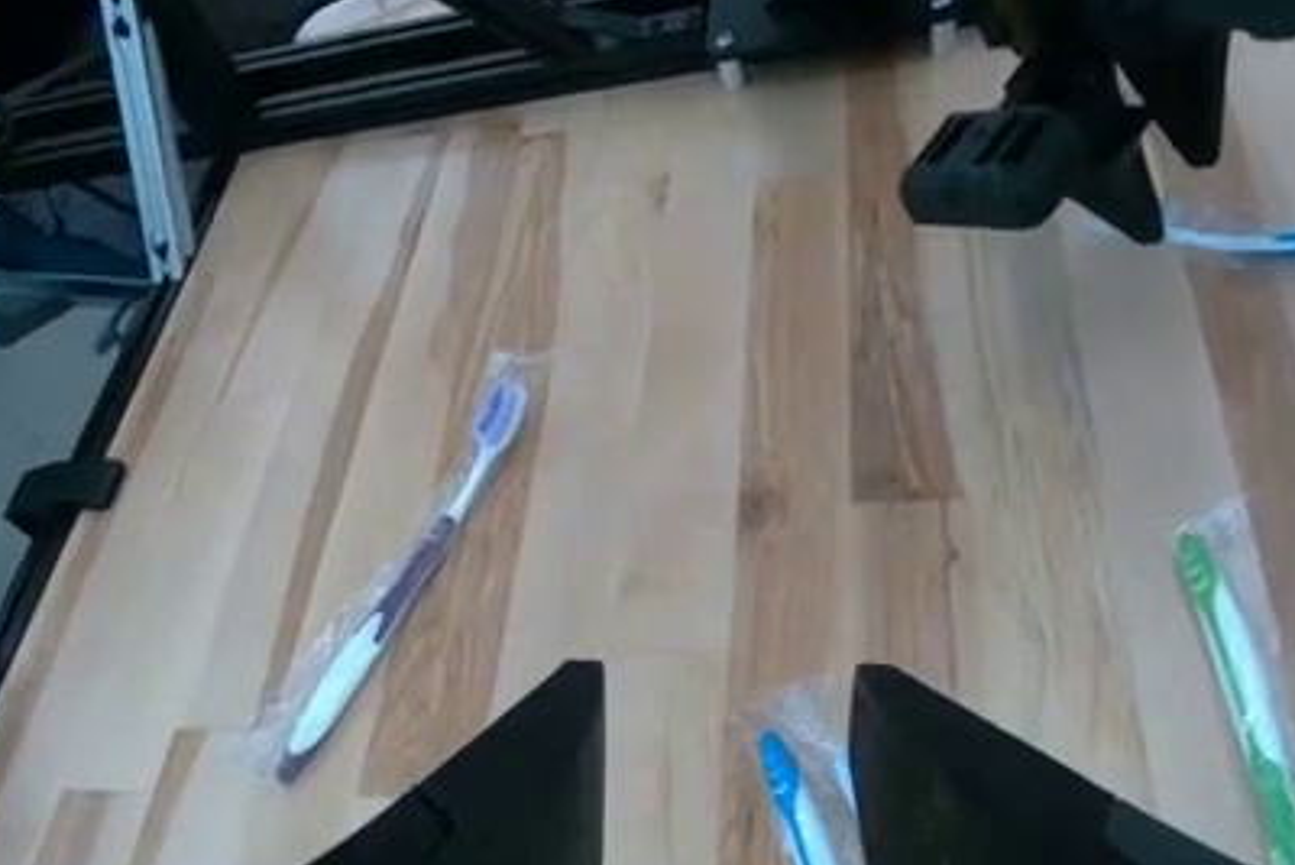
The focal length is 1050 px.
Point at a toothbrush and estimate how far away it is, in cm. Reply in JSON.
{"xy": [503, 409], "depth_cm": 44.4}
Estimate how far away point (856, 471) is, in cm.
40.3
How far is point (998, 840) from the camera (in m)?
0.071
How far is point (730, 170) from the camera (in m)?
0.518
